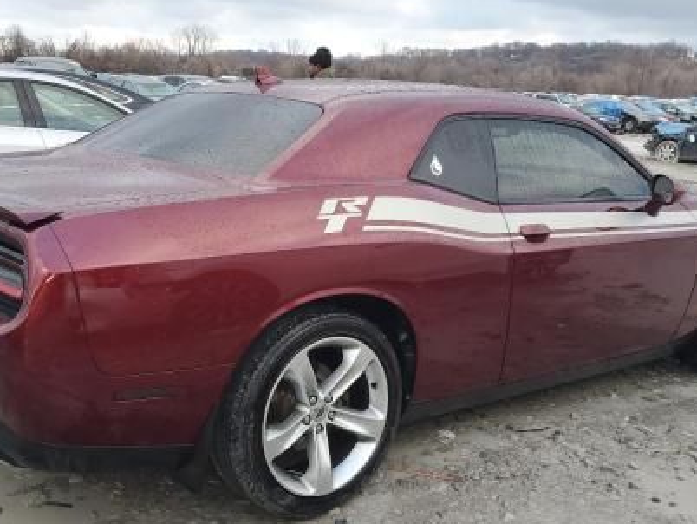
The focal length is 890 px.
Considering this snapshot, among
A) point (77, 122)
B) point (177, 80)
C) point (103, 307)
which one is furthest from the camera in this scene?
point (177, 80)

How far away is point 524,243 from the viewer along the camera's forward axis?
3.54 meters

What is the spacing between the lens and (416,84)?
3.98 meters

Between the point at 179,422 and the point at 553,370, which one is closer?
the point at 179,422

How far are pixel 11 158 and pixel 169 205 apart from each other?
3.38 ft

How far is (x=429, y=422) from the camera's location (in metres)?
4.04

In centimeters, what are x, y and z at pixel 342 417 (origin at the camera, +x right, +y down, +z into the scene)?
(-2, 55, 311)

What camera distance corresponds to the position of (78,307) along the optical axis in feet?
7.80

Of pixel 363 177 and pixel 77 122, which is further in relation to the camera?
pixel 77 122

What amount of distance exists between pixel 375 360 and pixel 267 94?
126 cm

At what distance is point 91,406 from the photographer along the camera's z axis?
2.49 m

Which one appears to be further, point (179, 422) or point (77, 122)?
point (77, 122)

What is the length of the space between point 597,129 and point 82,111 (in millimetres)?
4580

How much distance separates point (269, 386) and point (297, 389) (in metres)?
0.18

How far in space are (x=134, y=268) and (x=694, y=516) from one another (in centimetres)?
225

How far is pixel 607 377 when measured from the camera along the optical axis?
4.86m

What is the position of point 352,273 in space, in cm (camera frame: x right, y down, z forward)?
(1, 4, 298)

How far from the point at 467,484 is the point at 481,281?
790 mm

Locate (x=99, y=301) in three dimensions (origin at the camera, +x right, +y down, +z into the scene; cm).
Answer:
(-68, 11, 241)

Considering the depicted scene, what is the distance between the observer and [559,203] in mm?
3804

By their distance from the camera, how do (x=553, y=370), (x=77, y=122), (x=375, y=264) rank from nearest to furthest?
(x=375, y=264) → (x=553, y=370) → (x=77, y=122)

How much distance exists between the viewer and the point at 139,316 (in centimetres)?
249

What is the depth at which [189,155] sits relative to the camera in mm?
3343
